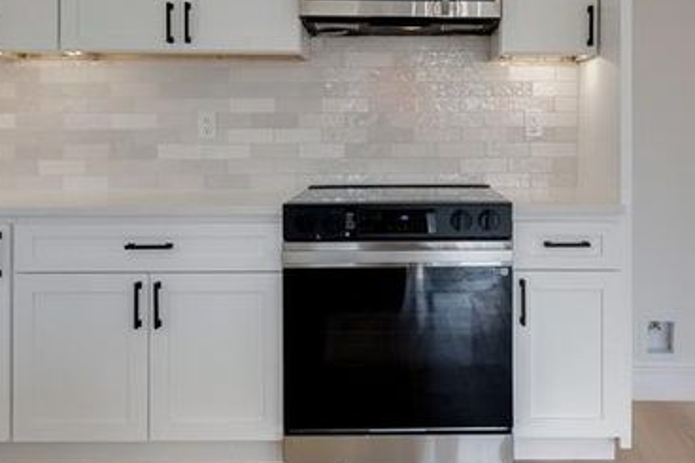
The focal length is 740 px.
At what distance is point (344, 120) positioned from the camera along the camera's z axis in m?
3.21

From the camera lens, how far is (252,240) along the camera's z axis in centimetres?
269

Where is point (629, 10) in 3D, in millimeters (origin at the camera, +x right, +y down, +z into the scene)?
(997, -777, 2452)

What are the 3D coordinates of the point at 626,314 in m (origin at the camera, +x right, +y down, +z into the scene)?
(0.99, 0.28, 2.62)

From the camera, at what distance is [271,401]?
2770 millimetres

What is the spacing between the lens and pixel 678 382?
3302 mm

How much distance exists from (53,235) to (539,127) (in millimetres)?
1962

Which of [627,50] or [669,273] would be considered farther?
[669,273]

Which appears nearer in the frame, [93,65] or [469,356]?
[469,356]

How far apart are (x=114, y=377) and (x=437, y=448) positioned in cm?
115

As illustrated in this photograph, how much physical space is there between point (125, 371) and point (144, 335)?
0.47ft

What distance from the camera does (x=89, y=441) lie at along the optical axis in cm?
285

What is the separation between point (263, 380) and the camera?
9.05 ft

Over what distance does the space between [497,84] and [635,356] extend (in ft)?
4.44

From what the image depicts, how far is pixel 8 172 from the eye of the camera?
11.0ft

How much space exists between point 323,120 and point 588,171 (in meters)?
1.15

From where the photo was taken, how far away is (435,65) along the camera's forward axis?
3.15 meters

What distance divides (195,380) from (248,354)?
206mm

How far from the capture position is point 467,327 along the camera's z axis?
8.55ft

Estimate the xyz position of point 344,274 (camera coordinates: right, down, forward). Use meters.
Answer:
(0.00, 0.13, 2.62)

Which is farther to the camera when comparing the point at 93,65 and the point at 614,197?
the point at 93,65
